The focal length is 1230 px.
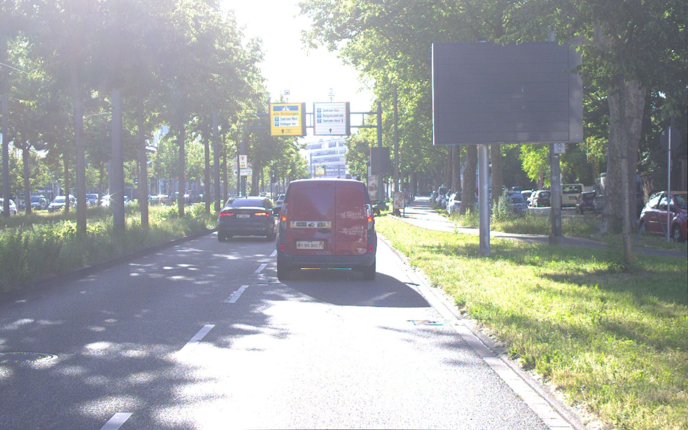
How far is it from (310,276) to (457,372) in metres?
11.7

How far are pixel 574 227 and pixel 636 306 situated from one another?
65.5ft

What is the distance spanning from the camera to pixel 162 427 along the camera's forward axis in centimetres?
809

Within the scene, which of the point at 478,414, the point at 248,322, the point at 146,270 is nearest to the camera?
the point at 478,414

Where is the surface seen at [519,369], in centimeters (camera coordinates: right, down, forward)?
(159, 142, 1099)

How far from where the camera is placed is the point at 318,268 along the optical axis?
20.9 meters

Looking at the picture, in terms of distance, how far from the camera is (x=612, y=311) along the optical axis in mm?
14606

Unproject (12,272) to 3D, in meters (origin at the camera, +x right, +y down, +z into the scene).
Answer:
(-4.70, 0.88, 17.52)

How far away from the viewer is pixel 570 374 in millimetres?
9746

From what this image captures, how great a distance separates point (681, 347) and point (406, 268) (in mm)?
13677

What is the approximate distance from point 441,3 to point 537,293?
94.3ft

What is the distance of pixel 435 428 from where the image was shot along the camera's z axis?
8.13 meters

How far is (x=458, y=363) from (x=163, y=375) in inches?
110

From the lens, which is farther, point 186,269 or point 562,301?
point 186,269

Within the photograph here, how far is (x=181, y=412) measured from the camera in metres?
8.71

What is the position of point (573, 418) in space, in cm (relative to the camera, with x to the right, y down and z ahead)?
(160, 143, 848)

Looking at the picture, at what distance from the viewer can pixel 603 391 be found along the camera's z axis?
8.67m

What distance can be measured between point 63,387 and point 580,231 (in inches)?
1037

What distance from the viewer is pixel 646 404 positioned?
27.0 ft

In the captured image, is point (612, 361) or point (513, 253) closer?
point (612, 361)

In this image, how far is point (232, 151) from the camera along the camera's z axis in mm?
68836

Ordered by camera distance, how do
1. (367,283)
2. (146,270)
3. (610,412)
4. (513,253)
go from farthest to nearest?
(513,253)
(146,270)
(367,283)
(610,412)
